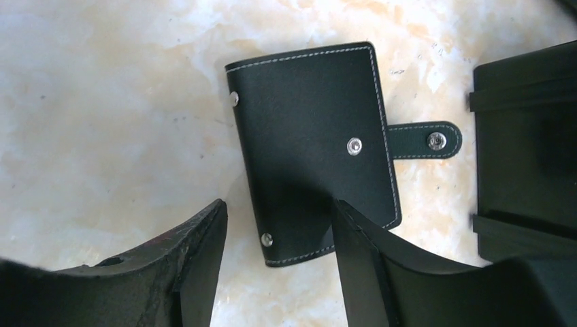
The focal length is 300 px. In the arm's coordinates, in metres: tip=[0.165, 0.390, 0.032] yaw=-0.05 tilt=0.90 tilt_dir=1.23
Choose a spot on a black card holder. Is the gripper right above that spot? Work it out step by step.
Black card holder: pixel (307, 97)
Where the gripper would land: (280, 206)
Offset right in the image: about 0.009 m
Offset up in the image: about 0.054 m
Image right, in the arm's axes = (cos(yaw), sin(yaw)) = (cos(-0.05), sin(-0.05)) = (0.999, -0.050)
Image up, in the arm's axes = (-sin(yaw), cos(yaw)) = (0.050, 0.999)
Move = offset right * image right + offset up * image up = 0.009 * (0.999, -0.050) + 0.054 * (0.050, 0.999) = (0.012, 0.053) m
Target = tip + move = (0.165, 0.390) + (0.012, 0.053) = (0.177, 0.443) m
Distance to move = sqrt(0.012^2 + 0.053^2) = 0.054 m
Lined up (within 0.02 m)? 0.054 >= 0.02, so no
